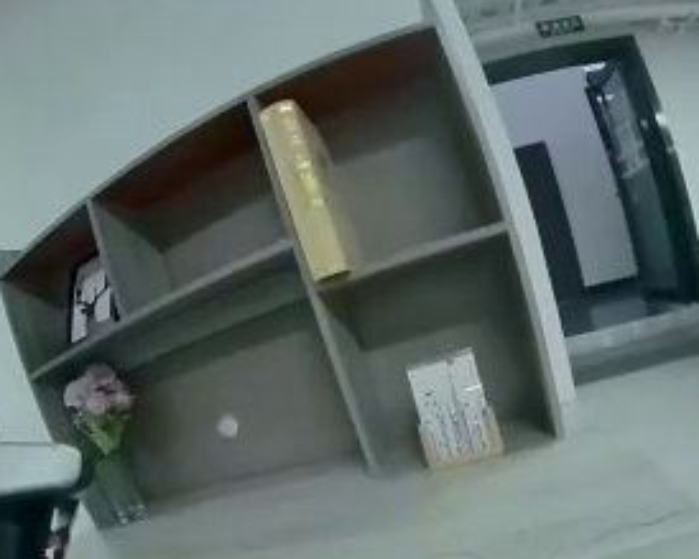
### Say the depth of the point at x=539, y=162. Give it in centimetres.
349.1

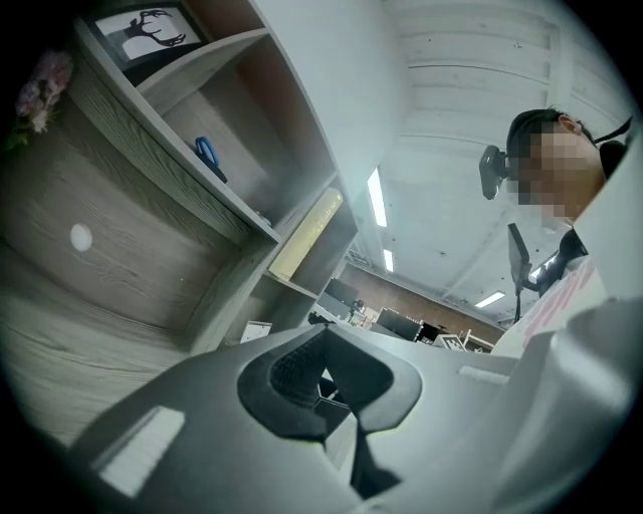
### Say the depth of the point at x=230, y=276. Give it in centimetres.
29.4

